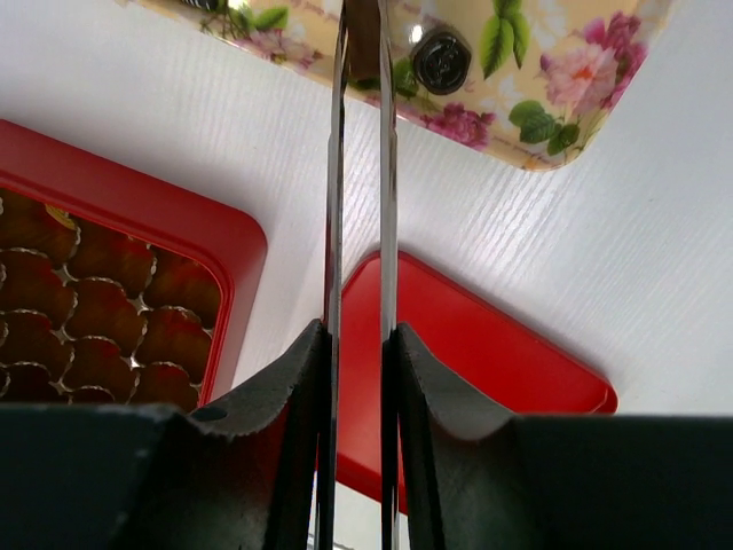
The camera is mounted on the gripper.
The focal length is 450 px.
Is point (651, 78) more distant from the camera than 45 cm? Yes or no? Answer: no
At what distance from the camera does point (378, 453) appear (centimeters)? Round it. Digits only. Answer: 33
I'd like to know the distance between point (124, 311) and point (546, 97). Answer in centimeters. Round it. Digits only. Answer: 25
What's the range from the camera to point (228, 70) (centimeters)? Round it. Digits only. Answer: 22
